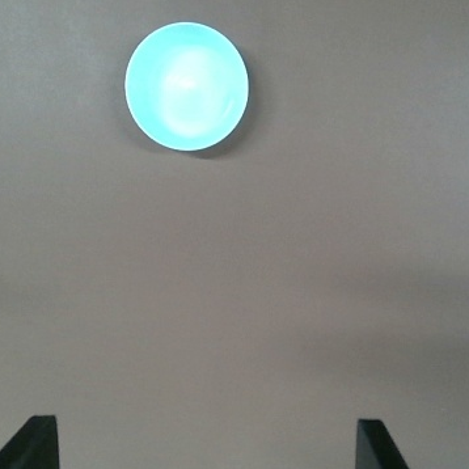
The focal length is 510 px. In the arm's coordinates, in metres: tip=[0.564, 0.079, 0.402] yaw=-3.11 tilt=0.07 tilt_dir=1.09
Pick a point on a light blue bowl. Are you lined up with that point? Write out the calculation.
Light blue bowl: at (185, 72)
Where the gripper would land: (243, 236)
Offset right in the image ≈ -0.058 m
Offset up in the image ≈ 0.175 m
Image right, in the arm's axes = (cos(yaw), sin(yaw)) = (cos(-3.11), sin(-3.11)) = (-1.000, -0.032)
Image up, in the arm's axes = (-sin(yaw), cos(yaw)) = (0.032, -1.000)
Move = offset right × image right + offset up × image up = -0.058 × (-1.000, -0.032) + 0.175 × (0.032, -1.000) = (0.064, -0.173) m
New position = tip + move = (0.564, 0.079) + (0.064, -0.173) = (0.628, -0.094) m
Distance to move = √(0.064² + (-0.173)²) = 0.184 m
Lined up (within 0.02 m)? 0.184 ≥ 0.02, so no
